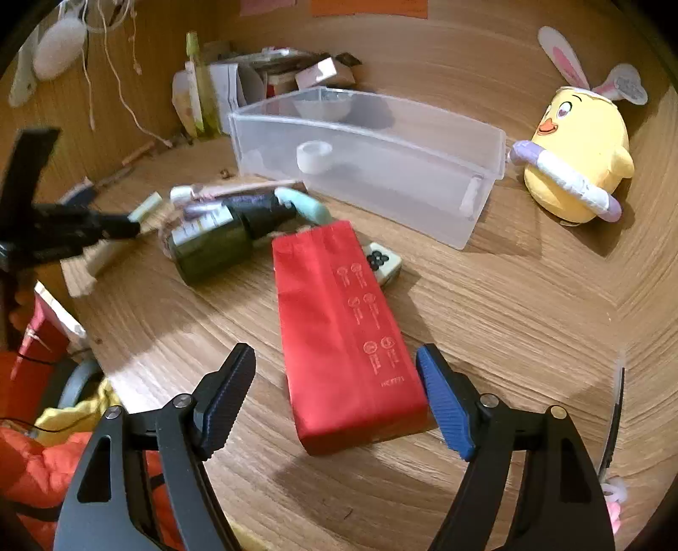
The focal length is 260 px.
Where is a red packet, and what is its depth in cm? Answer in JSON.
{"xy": [356, 391], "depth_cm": 9.6}
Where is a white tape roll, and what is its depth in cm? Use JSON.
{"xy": [314, 155], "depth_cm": 21.0}
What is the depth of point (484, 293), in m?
0.166
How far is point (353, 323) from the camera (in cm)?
11.7
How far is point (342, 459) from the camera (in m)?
0.103
